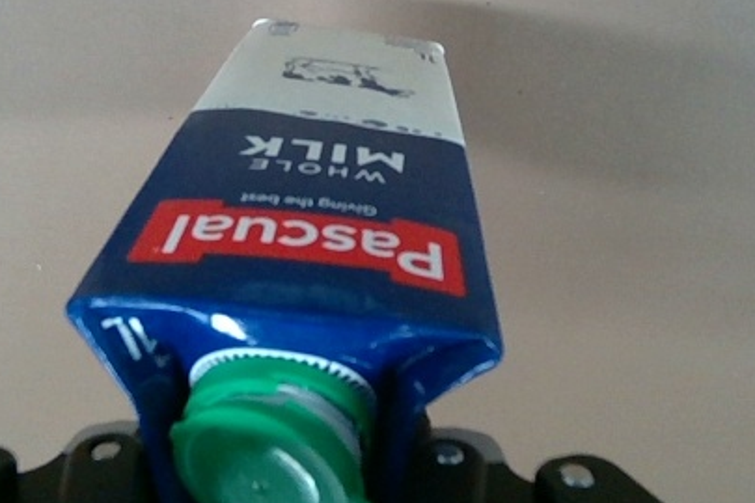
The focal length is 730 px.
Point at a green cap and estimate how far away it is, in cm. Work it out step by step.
Position in the image: (273, 474)
Edges: (185, 411), (363, 486)
Size in pixels = √((363 - 185)² + (486 - 411)²) = 193 px
True size ≈ 3.1 cm
Depth = focal length × true size / size in pixels = 730 × 3.1 / 193 = 11.7 cm
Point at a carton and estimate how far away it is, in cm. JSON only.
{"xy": [317, 222], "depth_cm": 13.7}
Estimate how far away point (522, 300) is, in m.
0.50
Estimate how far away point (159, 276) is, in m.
0.12
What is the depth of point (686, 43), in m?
0.42
